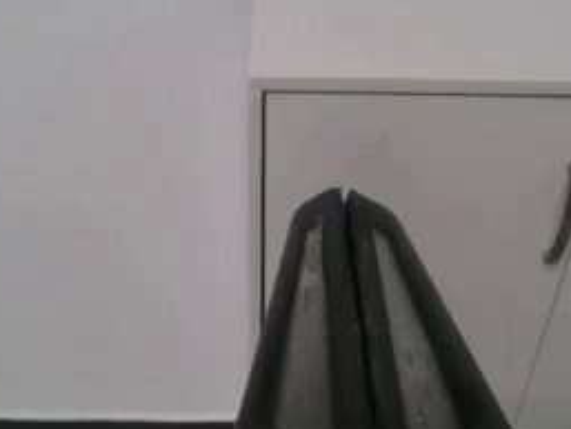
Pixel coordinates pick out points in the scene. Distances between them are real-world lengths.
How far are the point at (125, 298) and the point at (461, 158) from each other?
52.6 centimetres
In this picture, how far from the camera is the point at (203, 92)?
72.3 centimetres
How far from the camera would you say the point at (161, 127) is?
74.6 centimetres
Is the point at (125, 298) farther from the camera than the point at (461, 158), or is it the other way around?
The point at (125, 298)
